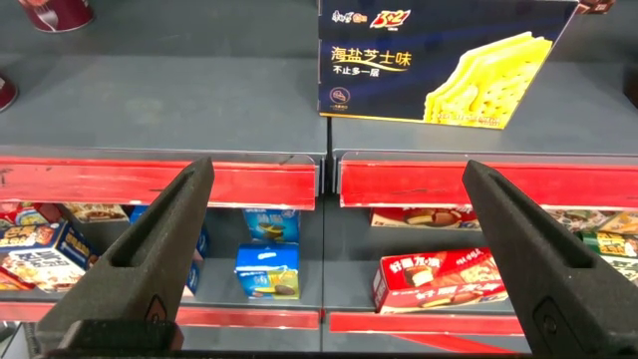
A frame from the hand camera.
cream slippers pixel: Not in view.
